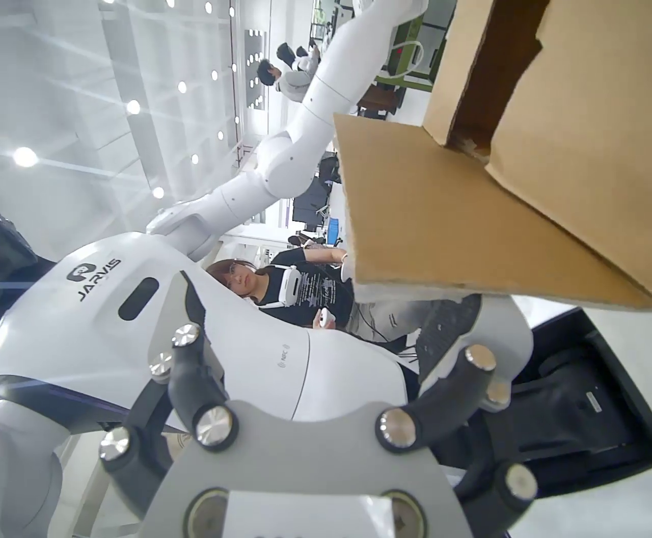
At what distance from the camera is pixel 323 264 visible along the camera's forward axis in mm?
1125

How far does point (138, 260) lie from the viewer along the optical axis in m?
0.345

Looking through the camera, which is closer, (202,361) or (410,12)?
(202,361)

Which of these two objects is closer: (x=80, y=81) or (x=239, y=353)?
(x=239, y=353)

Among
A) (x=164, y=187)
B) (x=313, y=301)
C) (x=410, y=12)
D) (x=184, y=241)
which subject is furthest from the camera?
(x=164, y=187)

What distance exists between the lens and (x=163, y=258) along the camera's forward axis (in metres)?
0.378

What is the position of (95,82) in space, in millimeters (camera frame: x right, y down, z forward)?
(-2972, -2405, 2930)

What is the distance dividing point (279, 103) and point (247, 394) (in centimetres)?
712.4

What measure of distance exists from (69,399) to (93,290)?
4.94 inches

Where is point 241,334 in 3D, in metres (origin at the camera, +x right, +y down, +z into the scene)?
(-0.122, 0.113, 0.381)

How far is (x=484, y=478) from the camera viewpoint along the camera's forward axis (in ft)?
0.196

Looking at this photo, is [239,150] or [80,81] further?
[239,150]

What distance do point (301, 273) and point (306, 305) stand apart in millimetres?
144

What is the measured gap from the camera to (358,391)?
1.259ft

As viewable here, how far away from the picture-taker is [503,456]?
62 mm

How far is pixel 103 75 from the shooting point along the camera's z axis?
9.827 feet

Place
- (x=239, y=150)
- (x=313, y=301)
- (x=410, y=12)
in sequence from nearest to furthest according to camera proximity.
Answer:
(x=410, y=12) → (x=313, y=301) → (x=239, y=150)

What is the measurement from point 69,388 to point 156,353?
29.9 centimetres

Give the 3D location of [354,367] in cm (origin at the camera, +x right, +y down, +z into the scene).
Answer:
(6.0, 17.8, 40.9)

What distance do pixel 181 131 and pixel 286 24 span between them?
10.495 feet

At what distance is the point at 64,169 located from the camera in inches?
115.65

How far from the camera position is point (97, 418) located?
276 mm

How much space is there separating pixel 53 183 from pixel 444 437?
4.538 meters
